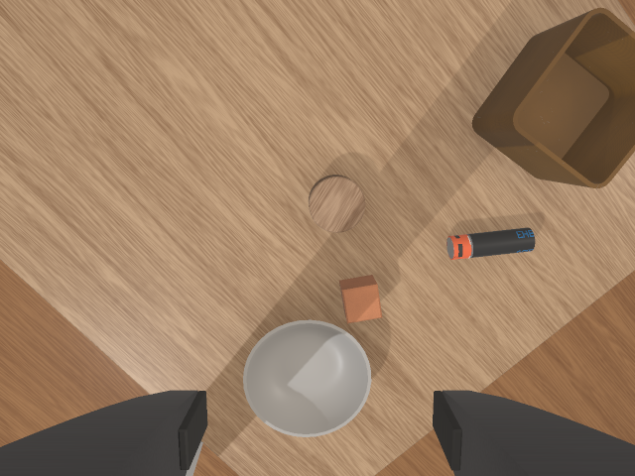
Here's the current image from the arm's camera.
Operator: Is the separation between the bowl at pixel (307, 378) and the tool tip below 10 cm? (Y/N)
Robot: N
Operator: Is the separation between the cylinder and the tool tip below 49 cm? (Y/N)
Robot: Y
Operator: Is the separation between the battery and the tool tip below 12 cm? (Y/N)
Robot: N
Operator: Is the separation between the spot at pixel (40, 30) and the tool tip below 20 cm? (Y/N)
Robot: N
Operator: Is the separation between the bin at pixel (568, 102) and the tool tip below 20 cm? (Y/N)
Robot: N
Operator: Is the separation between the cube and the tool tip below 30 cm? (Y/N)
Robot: Y
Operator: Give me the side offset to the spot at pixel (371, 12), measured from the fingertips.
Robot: Best guess: 4.1 cm right.
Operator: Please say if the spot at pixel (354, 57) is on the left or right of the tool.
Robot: Right, I think.
